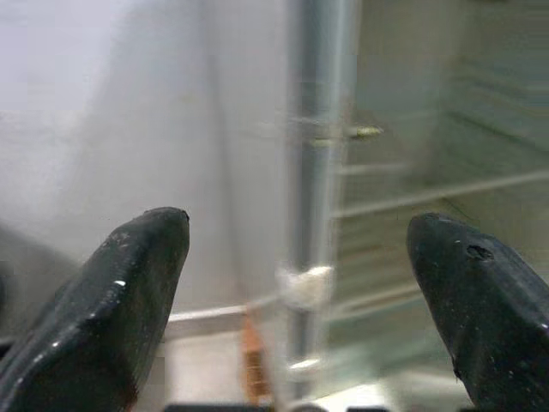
**How far is pixel [300, 248] from where the picture was taken? I need it in cm. Tell me briefly.**
The estimated depth of pixel [300, 248] from the camera is 27.2 centimeters.

**How far is pixel [280, 46] from where the picture was taken? I need it in cm. Tell me briefly.**
The estimated depth of pixel [280, 46] from the camera is 19.6 centimeters.

**How far is pixel [161, 318] from where the picture was taken? I need it in cm. Tell me briefly.**
The estimated depth of pixel [161, 318] from the camera is 7.8 centimeters.

**How far is pixel [111, 74] from where the picture was taken? I need it in cm. Tell me briefly.**
The estimated depth of pixel [111, 74] from the camera is 56.3 centimeters.

**How far is pixel [358, 302] from where the picture was taken? I need it in cm. Tell me briefly.**
The estimated depth of pixel [358, 302] from the camera is 46.0 centimeters.

**How far is pixel [145, 234] from where the picture was taken? I need it in cm. Tell me briefly.**
The estimated depth of pixel [145, 234] from the camera is 7.4 centimeters.

**Distance of pixel [495, 287] from the lens? I need it in cm. Tell me briefly.**
The distance between the lens and pixel [495, 287] is 6.3 centimeters.

